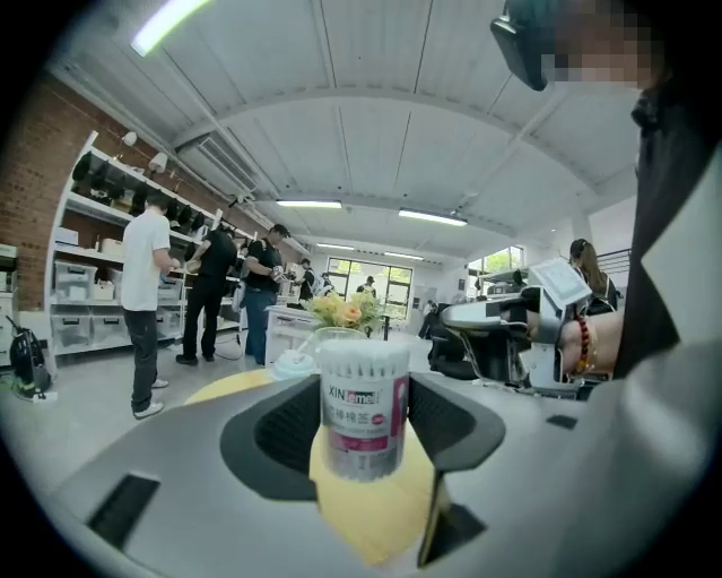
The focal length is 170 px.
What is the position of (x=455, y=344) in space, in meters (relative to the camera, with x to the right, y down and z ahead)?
(1.165, 0.678, 1.878)

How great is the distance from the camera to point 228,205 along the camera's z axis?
265.8 cm

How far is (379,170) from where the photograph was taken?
2.22 metres

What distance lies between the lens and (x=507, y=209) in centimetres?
228.3

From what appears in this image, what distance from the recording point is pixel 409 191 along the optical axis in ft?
8.50

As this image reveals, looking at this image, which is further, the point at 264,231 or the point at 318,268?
the point at 318,268

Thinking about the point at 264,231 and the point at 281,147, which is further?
the point at 264,231

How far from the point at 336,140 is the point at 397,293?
410.9cm

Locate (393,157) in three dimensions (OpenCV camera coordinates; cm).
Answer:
(43.5, -175.0, 193.0)

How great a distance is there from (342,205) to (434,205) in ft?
5.55

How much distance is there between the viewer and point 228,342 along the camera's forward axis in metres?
2.22

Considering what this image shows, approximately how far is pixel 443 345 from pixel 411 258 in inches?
144.05

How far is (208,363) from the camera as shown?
148.0 cm

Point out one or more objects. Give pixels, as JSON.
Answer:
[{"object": "container", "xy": [364, 413]}]

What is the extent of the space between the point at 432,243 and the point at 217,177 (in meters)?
5.06

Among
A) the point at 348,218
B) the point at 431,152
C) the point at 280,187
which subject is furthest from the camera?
the point at 348,218

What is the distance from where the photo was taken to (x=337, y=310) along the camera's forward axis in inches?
15.25

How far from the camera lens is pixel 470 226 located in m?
3.16
